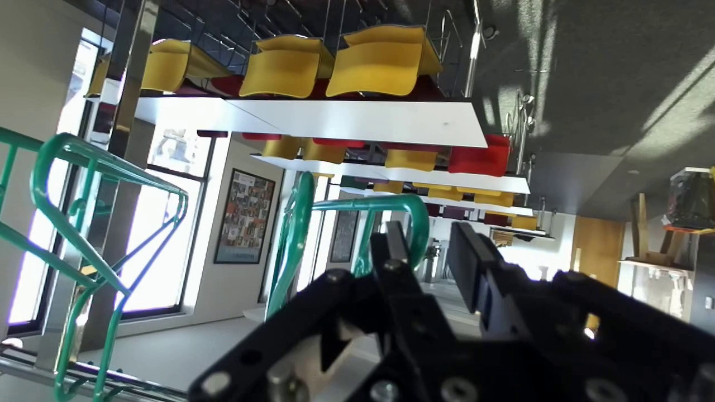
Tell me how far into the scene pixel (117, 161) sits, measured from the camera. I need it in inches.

11.2 in.

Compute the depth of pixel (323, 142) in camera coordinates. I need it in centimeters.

319.1 cm.

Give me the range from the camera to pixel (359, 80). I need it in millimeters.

1810 mm.

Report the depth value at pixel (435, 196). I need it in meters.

5.082 m.

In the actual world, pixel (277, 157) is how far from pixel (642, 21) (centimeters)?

326.5 cm.

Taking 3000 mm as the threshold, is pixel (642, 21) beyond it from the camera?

No.

